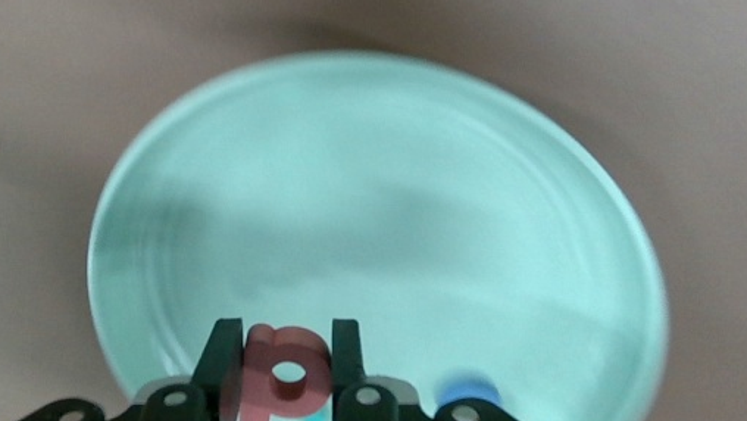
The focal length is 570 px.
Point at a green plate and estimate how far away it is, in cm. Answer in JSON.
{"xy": [385, 192], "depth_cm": 20.2}
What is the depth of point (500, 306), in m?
0.21
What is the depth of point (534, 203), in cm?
19.3
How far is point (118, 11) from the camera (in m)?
0.20
